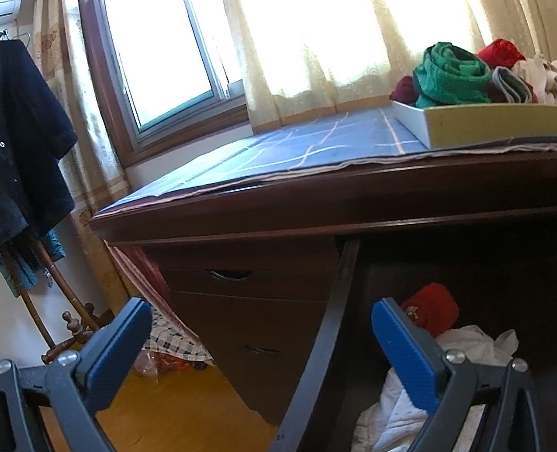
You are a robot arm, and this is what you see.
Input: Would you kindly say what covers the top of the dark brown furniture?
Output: The top is covered with a blue cloth that has pale lines on it.
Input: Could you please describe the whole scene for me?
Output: A large piece of dark brown furniture stands in a room near a window with light curtains, with a pale box of bundled fabrics on its top. A red bundle and a white cloth lie in the dark space below, and a dark garment hangs at the left. Blue and black gripper fingers are visible at the lower edge of the view.
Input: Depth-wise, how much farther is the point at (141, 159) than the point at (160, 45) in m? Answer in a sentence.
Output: The camera's distance to the point at (141, 159) is greater than its distance to the point at (160, 45) by 0.226 metres.
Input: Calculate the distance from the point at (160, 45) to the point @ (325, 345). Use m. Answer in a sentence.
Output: The estimated distance from the point @ (325, 345) to the point at (160, 45) is 1.245 metres.
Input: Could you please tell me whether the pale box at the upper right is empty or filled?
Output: Filled with bundled cloth items
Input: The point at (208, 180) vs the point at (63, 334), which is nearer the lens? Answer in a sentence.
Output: From the camera's viewpoint, the closer of the point at (208, 180) and the point at (63, 334) is the point at (208, 180).
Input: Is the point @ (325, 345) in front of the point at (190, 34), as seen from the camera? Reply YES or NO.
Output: YES
